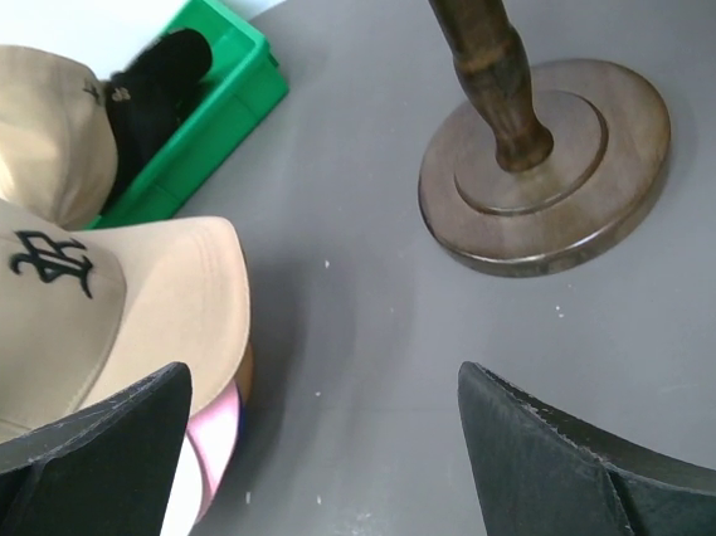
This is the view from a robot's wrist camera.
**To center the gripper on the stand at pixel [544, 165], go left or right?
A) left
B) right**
B

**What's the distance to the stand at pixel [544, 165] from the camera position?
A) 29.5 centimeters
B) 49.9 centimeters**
A

